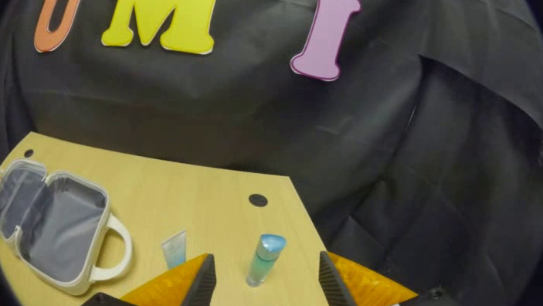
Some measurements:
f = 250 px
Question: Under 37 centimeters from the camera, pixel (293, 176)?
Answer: No.

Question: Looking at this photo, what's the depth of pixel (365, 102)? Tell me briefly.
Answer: It's about 82.9 centimeters away.

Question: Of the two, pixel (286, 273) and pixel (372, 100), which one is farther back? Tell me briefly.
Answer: The more distant is pixel (372, 100).

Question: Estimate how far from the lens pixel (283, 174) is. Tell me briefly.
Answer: 89.4 centimeters or so.

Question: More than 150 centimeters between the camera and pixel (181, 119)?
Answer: No.

